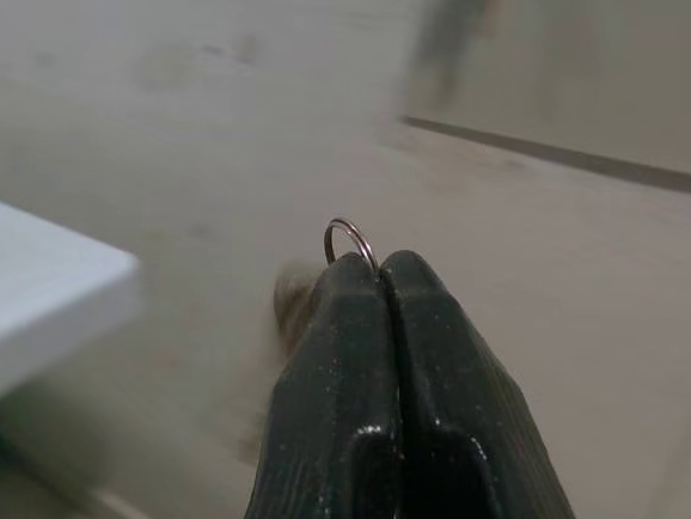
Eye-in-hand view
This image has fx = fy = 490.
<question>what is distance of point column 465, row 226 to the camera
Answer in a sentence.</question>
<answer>The estimated depth of point column 465, row 226 from the camera is 37.4 centimetres.</answer>
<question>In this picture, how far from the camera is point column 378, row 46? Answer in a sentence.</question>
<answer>Point column 378, row 46 appears at a camera distance of 35.4 centimetres.</answer>
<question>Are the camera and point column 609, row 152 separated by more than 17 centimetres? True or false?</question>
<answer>True.</answer>
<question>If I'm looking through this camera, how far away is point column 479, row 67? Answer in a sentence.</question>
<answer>The picture puts point column 479, row 67 at a depth of 32.7 centimetres.</answer>
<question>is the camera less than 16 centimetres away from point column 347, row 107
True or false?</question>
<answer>False.</answer>
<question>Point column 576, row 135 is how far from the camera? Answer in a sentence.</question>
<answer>Point column 576, row 135 lies at roughly 31.8 centimetres from the camera.</answer>
